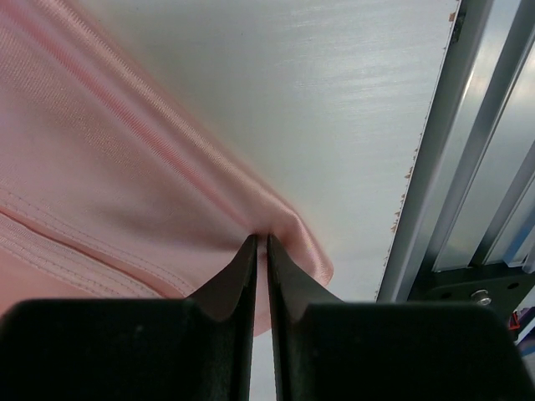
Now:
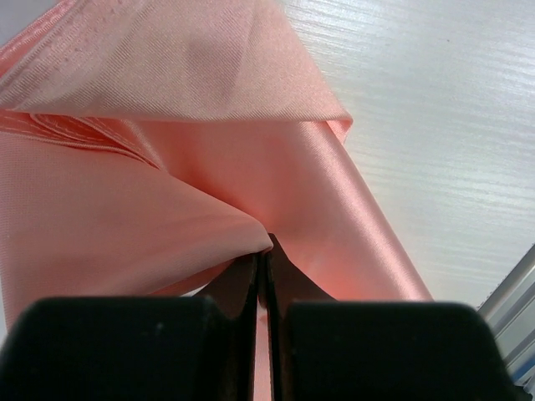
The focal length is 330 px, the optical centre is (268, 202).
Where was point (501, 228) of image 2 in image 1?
[375, 33]
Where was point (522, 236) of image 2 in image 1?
[420, 39]
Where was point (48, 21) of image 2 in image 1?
out of view
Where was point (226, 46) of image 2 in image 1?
out of view
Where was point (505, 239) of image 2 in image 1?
[393, 52]
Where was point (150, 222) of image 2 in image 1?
out of view
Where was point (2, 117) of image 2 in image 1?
out of view
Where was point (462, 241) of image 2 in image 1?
[320, 76]
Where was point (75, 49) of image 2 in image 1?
out of view
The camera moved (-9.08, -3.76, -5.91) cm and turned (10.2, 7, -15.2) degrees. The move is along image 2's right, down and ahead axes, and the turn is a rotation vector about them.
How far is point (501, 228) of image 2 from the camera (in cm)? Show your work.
Same point in image 1: (375, 33)
Lens distortion: small
Without the rotation = (375, 33) rotated by (-10.2, -7, 15.2) degrees = (356, 130)
Parallax in x = 356 − 501 = -145 px
Pixels from centre = 356 − 268 = 88 px
Depth = (focal length × move right − pixels from centre × move ahead) / parallax = (330 × (-9.08) − 88 × (-5.91)) / (-145) = (-2996.4 − (-520.08)) / (-145) = -2476.32 / (-145) = 17.1 cm
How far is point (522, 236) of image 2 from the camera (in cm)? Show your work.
Same point in image 1: (420, 39)
Lens distortion: small
Without the rotation = (420, 39) rotated by (-10.2, -7, 15.2) degrees = (393, 147)
Parallax in x = 393 − 522 = -129 px
Pixels from centre = 393 − 268 = 125 px
Depth = (focal length × move right − pixels from centre × move ahead) / parallax = (330 × (-9.08) − 125 × (-5.91)) / (-129) = (-2996.4 − (-738.75)) / (-129) = -2257.65 / (-129) = 17.5 cm
